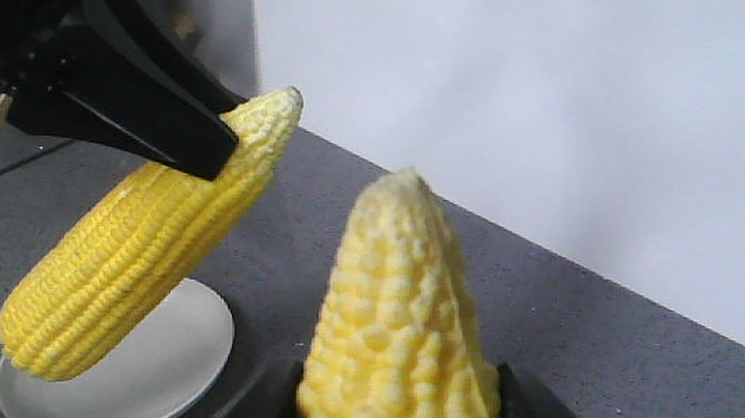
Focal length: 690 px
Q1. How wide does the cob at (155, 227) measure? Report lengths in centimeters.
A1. Roughly 5 cm.

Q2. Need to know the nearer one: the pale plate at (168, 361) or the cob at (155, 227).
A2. The cob, by the look of it.

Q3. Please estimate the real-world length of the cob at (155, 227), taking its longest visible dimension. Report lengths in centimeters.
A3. Best guess, 17 cm.

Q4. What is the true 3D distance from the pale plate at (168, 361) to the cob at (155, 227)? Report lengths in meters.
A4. The distance is about 0.39 m.

